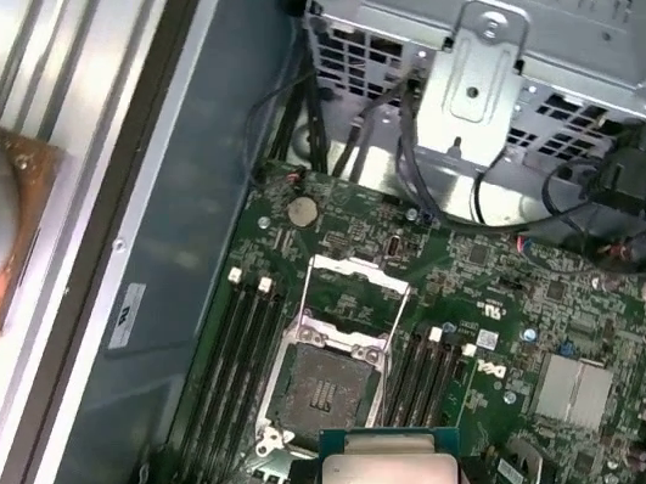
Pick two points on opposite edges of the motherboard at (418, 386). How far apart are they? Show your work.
Actual size ≈ 30.7 cm
Opposite edges: (206, 323), (644, 453)
Size in the image = √((644 − 206)² + (453 − 323)²) = 457 px
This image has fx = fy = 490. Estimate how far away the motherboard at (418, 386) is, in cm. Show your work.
Depth = focal length × actual size / size in the image = 490 × 30.7 / 457 = 32.9 cm
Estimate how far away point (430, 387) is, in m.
0.32
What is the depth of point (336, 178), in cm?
33.2
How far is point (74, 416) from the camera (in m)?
0.17
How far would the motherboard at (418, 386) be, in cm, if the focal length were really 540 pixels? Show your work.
Depth = focal length × actual size / size in the image = 540 × 30.7 / 457 = 36.3 cm
